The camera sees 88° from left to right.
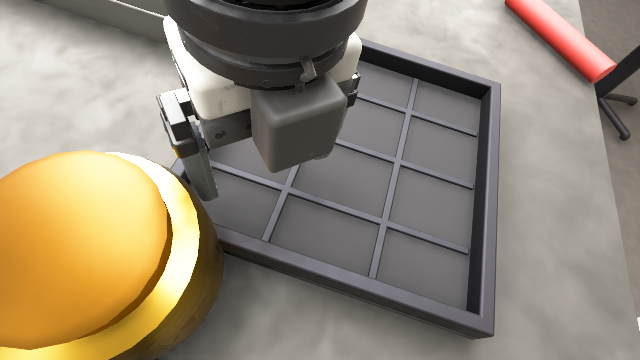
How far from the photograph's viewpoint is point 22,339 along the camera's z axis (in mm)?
117

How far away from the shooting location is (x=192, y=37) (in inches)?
4.27

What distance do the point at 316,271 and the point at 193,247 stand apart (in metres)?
0.074

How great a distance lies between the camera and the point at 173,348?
18.5 centimetres

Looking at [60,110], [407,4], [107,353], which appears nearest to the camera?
[107,353]

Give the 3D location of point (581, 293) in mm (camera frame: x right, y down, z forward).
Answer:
(188, 82, 240)

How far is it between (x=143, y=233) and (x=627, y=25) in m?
2.691

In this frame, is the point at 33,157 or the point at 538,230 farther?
the point at 538,230

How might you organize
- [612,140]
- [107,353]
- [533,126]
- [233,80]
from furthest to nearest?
[612,140]
[533,126]
[107,353]
[233,80]

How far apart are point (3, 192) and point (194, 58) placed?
3.95 inches

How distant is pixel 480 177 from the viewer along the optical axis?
258mm

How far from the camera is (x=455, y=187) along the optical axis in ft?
0.857

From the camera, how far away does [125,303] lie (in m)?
0.126

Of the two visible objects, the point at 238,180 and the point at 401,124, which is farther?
the point at 401,124

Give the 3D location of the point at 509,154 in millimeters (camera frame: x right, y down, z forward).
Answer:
(168, -23, 295)

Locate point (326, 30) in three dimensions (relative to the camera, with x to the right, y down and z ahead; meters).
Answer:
(0.002, -0.044, 0.097)

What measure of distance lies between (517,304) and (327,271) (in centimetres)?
13.9

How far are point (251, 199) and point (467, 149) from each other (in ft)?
0.602

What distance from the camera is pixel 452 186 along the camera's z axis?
26.1 cm

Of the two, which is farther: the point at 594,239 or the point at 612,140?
the point at 612,140

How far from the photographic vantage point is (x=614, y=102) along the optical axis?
154.4cm

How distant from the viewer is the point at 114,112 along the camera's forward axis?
0.260 m

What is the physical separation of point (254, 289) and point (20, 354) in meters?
0.110
